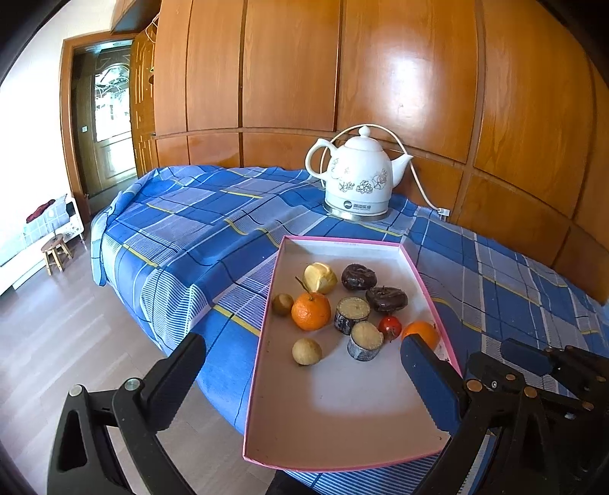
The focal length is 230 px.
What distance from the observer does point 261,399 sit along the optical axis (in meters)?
0.18

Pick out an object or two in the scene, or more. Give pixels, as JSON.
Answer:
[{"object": "small wooden stool", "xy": [53, 246]}, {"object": "doorway", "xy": [110, 114]}, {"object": "orange", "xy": [422, 333]}]

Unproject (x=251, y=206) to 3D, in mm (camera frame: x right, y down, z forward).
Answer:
(-108, -124, 472)

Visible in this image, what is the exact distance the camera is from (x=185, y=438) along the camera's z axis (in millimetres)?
531

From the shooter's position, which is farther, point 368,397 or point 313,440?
point 368,397

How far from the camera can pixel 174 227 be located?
0.44 meters

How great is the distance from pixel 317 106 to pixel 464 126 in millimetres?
417

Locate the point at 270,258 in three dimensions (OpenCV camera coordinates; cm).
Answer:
(-4.9, -1.1, 35.9)

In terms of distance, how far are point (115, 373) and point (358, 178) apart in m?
1.06

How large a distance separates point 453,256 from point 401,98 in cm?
41.9

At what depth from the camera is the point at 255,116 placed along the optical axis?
27.13 inches

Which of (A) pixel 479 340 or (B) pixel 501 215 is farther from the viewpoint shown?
(B) pixel 501 215

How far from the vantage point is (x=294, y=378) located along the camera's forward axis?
0.655 ft

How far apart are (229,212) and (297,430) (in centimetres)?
45.2

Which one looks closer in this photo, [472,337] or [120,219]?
[472,337]

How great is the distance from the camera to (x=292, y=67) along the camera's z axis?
1.737 ft

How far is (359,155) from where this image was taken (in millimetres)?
420

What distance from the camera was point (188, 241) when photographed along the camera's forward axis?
0.39 metres
